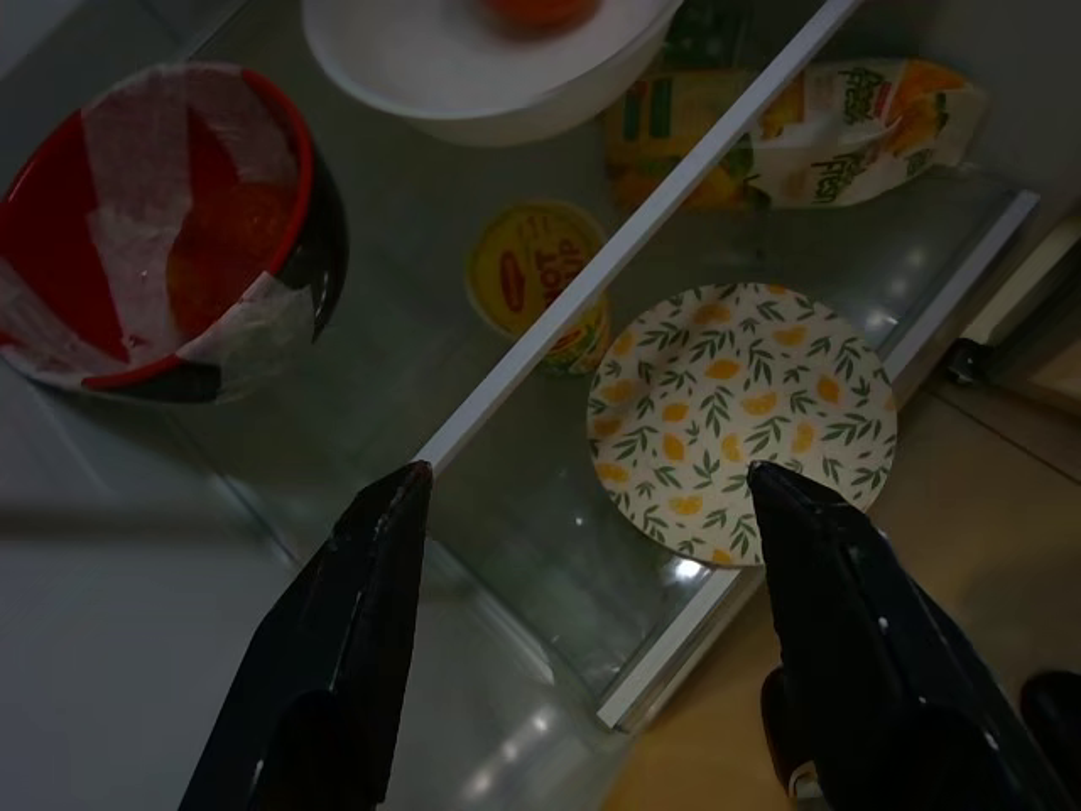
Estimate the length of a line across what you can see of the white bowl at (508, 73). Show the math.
Real size ≈ 9.4 cm
Endpoints: (325, 73), (640, 73)
Size in the image = 640 - 325 = 315 px
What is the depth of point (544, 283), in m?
0.321
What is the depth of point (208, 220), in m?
0.211
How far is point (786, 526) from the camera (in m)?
0.093
